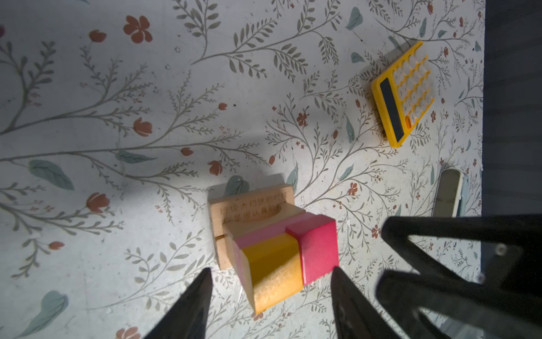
From the wrist cam's point of view, where is the pink slab @ <313, 232> relative to the gripper's aim, horizontally and vertically?
(A) left by 1.0 in, then up by 0.2 in (B) right by 1.0 in, then up by 0.2 in
(B)
Work out how far left or right the yellow calculator is from the claw.
(A) right by 6.8 in (B) left by 6.8 in
(A)
The yellow calculator: still ahead of the fingertips after they advance 10 in in the direction they face?
(A) No (B) Yes
(A)
How far away does the pink slab @ <313, 232> sit from the point where this was shot?
(A) 3.1 in (B) 9.3 in (C) 4.4 in (D) 6.4 in
(C)
